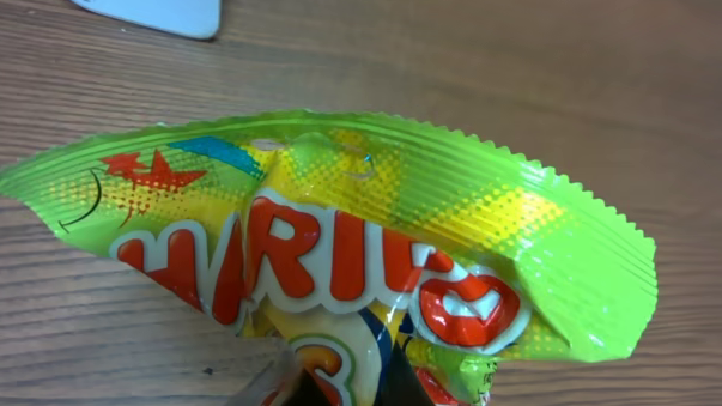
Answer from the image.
The distance from the camera to the spot at pixel (x=641, y=343) exceeds that to the spot at pixel (x=133, y=20) by 10 cm.
Between the spot at pixel (x=61, y=367) and the spot at pixel (x=468, y=13), the greater distance from the camera belongs to the spot at pixel (x=468, y=13).
The depth of the spot at pixel (x=534, y=370) is 30 cm.
The distance between the lens and the spot at pixel (x=580, y=255) is 8 cm.
In camera coordinates, the spot at pixel (x=582, y=61) has a depth of 37 cm.
